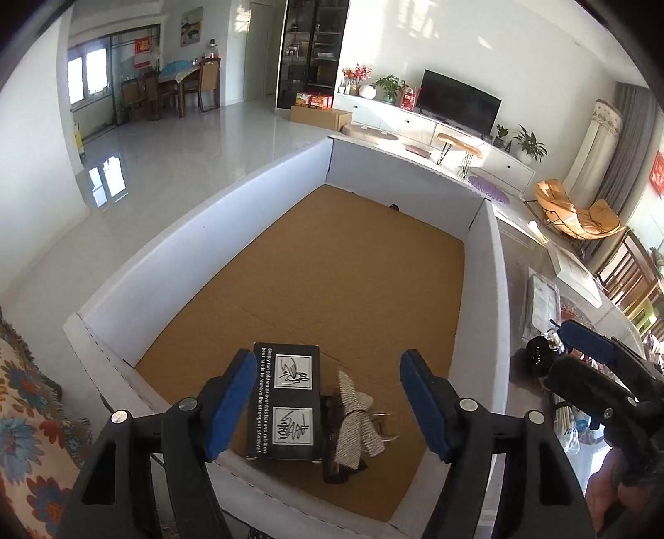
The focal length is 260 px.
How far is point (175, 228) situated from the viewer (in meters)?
0.217

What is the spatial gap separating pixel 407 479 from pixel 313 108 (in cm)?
330.9

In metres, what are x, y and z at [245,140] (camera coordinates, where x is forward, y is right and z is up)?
(2.211, -0.809, 1.514)

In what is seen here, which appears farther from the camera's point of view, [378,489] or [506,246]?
[506,246]

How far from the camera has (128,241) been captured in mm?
1199

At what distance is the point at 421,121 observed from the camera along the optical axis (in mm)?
2298

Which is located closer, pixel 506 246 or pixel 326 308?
pixel 326 308

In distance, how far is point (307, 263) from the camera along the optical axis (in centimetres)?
34.7

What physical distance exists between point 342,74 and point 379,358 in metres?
3.424

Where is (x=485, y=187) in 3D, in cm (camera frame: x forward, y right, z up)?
(216.8, 170.3, 107.4)

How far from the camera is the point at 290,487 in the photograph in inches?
6.70

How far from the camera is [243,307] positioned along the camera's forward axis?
0.287 m

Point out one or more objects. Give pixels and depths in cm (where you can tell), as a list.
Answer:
- black printed carton (286, 402): 18.3 cm
- flowered cloth (29, 394)
- striped ribbon bow (357, 419): 17.8 cm
- big white-walled box (187, 249): 24.2 cm
- silver cap (552, 336)

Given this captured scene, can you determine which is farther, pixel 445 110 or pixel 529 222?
pixel 445 110

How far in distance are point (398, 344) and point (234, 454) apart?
0.209 m

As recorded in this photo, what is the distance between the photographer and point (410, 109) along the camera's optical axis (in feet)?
7.539

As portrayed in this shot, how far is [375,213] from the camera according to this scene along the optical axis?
0.450 meters

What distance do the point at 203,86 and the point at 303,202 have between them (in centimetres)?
426.9
